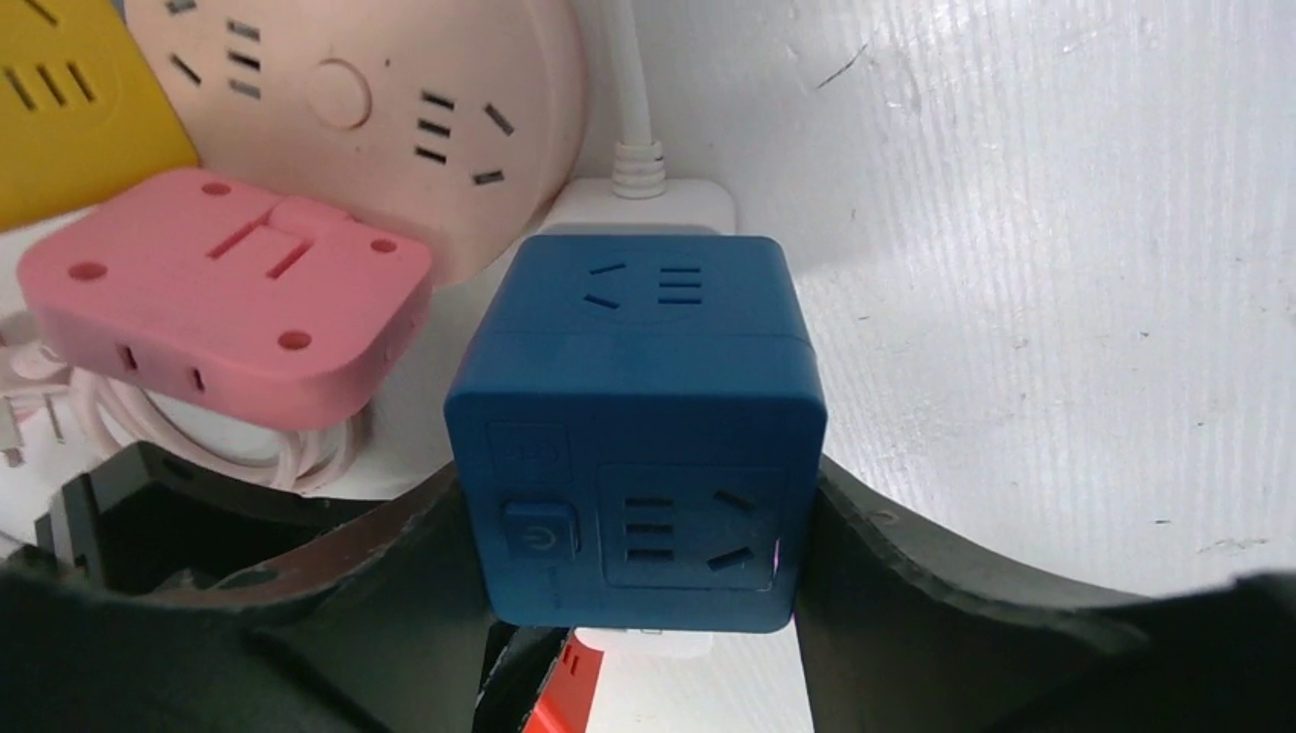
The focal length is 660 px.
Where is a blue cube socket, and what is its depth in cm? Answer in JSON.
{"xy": [636, 413], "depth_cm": 9.7}
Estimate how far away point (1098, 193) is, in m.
0.163
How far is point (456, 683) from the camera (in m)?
0.106
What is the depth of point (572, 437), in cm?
10.0
